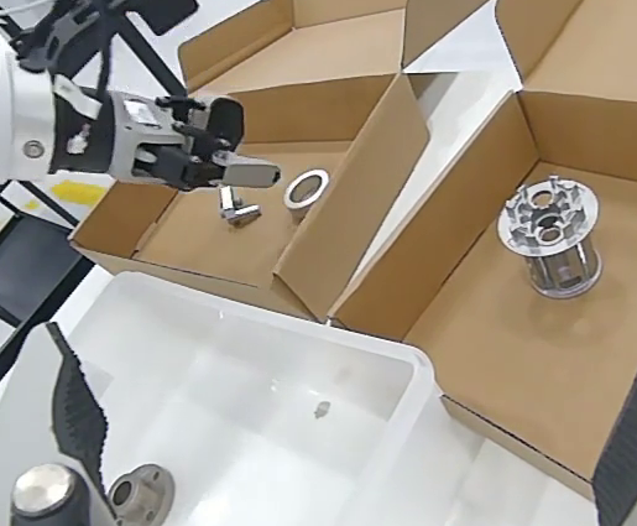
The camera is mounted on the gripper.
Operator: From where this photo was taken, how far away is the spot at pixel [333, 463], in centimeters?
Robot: ~37.5 cm.
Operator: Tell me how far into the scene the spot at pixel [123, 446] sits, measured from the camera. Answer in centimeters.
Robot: ~49.6 cm.
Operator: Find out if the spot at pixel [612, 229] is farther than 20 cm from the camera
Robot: Yep.
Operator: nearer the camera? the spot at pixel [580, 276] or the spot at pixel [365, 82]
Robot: The spot at pixel [580, 276].
